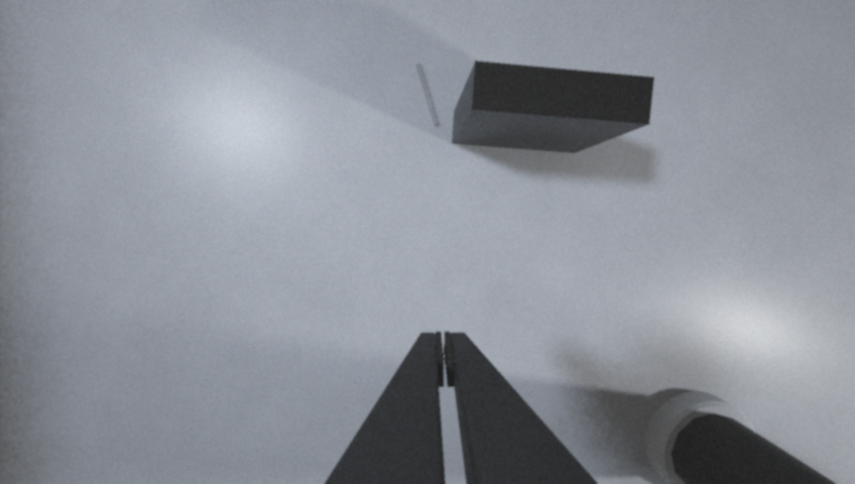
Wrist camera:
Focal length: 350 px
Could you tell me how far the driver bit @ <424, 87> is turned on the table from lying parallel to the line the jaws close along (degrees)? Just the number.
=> 73
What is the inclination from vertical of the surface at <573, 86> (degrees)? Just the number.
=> 90
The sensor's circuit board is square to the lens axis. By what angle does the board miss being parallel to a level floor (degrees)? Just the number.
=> 5
